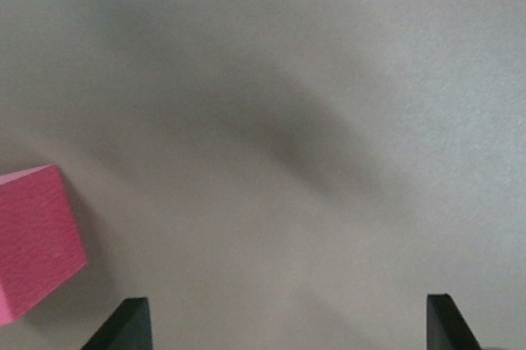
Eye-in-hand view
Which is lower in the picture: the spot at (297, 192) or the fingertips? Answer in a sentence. The fingertips are lower in the picture.
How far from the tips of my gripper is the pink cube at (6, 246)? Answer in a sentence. Distance from the claw tips to the pink cube at (6, 246) is estimated at 13.8 centimetres.
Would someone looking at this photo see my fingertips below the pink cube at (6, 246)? Yes.
